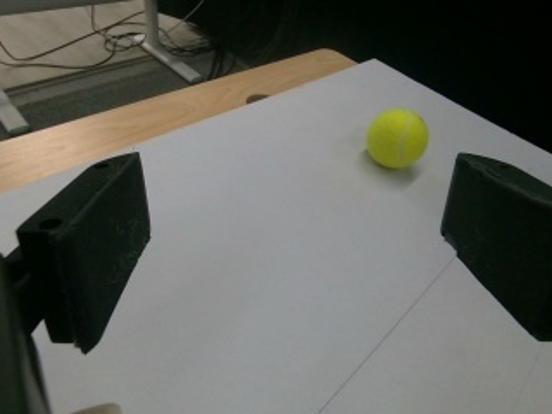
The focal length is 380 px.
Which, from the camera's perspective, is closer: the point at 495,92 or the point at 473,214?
the point at 473,214

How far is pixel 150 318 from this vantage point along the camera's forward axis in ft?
0.870

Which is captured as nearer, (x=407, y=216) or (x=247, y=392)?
(x=247, y=392)

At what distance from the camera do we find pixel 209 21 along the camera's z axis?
2.069 m

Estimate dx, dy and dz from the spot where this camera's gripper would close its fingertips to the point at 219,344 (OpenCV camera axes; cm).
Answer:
(-4.3, 10.0, 15.2)

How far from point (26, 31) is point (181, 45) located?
800mm

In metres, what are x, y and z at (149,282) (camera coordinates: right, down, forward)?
(-0.097, 0.057, 0.284)

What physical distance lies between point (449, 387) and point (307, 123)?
1.067ft

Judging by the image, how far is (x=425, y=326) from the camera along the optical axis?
297 millimetres

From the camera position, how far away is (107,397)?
0.741 feet

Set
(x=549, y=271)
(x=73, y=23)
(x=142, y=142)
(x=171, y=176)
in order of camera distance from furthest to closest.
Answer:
(x=73, y=23) > (x=142, y=142) > (x=171, y=176) > (x=549, y=271)

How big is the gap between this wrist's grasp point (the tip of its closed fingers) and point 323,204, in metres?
0.271

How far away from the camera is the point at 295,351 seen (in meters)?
0.265

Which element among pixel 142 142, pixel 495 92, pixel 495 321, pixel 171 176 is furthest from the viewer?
pixel 495 92

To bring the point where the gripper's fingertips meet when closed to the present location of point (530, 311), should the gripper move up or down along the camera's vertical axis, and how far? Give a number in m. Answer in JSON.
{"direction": "down", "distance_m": 0.026}

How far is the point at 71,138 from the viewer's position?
0.417 meters

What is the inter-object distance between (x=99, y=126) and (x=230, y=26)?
1760 millimetres

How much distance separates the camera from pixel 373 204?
388 mm

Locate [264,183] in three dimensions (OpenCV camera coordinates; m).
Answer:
(-0.012, -0.024, 0.382)

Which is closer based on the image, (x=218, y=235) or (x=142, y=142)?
(x=218, y=235)

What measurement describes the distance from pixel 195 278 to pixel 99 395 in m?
0.100

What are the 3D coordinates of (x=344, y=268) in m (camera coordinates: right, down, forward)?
(0.059, 0.053, 0.323)

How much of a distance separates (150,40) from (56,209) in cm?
215.8

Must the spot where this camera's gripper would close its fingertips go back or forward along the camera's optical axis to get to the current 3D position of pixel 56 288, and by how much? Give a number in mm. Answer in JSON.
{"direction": "back", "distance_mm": 38}

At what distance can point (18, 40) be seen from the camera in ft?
6.150

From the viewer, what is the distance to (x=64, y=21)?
83.02 inches

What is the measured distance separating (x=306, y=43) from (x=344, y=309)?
1.538 m
